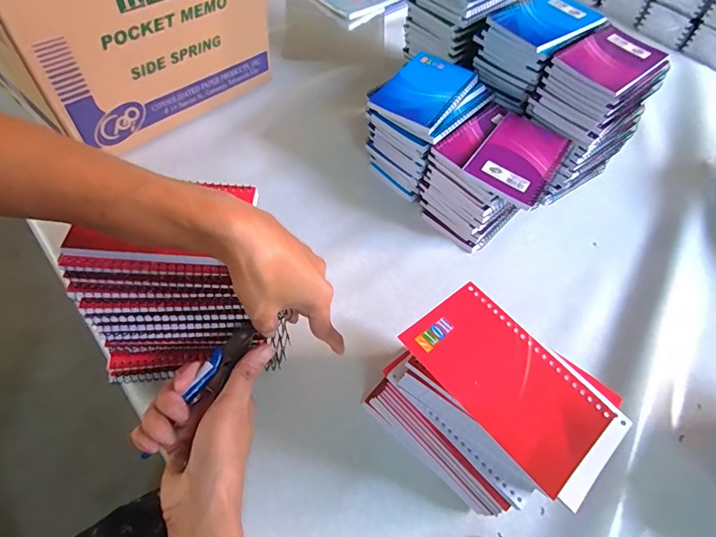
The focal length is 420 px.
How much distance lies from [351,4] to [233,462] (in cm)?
83.8

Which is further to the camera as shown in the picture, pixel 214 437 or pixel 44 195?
pixel 214 437

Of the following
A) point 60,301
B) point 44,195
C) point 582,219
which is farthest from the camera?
point 60,301

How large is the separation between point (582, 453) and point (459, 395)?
0.080 metres

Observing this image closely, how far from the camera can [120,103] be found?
1.659 ft

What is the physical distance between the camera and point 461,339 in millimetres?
295

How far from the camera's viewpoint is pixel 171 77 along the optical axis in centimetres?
53.5

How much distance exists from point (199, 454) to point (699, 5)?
3.706 feet

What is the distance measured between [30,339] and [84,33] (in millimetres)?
1202

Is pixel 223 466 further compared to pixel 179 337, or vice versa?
pixel 179 337

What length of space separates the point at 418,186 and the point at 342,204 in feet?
0.335

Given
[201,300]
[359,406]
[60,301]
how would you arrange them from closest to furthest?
1. [201,300]
2. [359,406]
3. [60,301]

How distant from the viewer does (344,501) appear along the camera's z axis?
0.361 meters

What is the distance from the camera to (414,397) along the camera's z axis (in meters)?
0.330

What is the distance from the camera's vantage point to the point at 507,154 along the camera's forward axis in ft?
1.559

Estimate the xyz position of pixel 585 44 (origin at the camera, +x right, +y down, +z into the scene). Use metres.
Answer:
(0.265, -0.261, 0.490)

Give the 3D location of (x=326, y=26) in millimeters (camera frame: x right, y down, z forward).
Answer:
(-59, -449, 784)

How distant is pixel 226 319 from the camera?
35.1cm

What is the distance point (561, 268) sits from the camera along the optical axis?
20.72 inches

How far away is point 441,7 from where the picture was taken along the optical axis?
549 millimetres

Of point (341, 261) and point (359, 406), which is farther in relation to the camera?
point (341, 261)

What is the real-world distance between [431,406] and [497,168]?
0.266 meters

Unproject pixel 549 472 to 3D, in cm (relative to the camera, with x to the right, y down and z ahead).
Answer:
(11.2, 12.0, 24.8)
